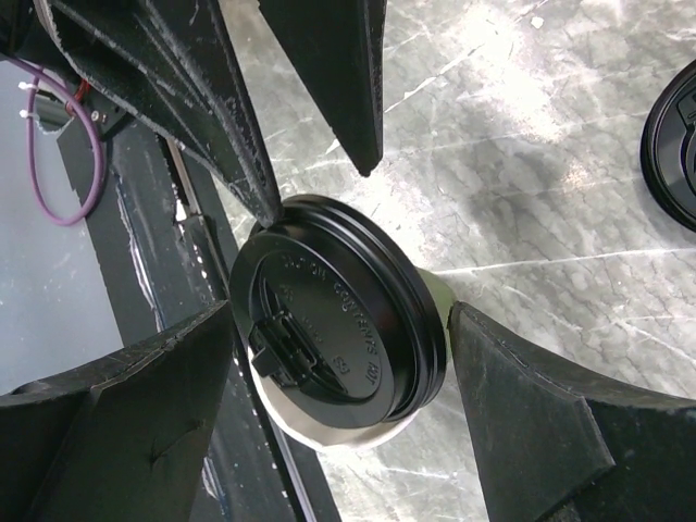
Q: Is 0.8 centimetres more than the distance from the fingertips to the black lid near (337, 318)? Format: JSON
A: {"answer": false}
